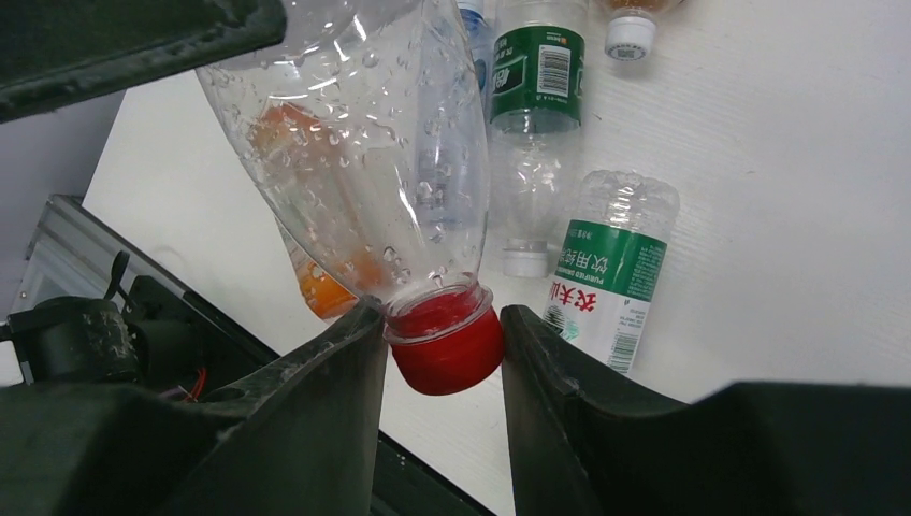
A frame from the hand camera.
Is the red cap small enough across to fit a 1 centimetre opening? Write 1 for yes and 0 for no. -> 0
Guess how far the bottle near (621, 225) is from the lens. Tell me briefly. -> Looks like 27.4 centimetres.
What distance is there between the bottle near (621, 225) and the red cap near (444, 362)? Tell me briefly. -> Roughly 19.1 centimetres.
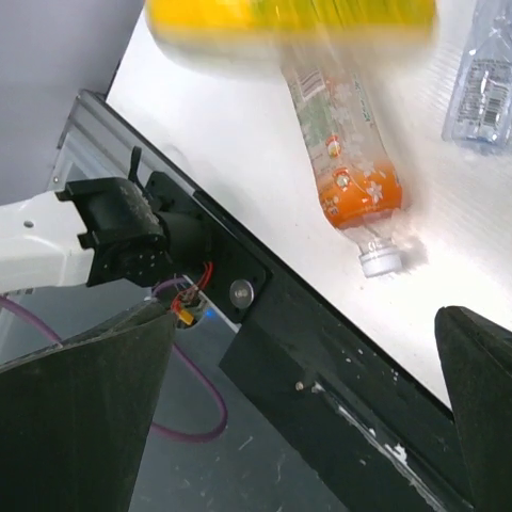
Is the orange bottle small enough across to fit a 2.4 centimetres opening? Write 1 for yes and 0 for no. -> 0
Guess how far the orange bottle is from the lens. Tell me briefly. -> Looks like 33.7 centimetres.
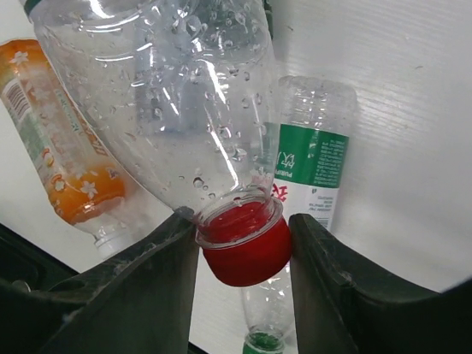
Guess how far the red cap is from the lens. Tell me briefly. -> Looks like 12.0 centimetres.
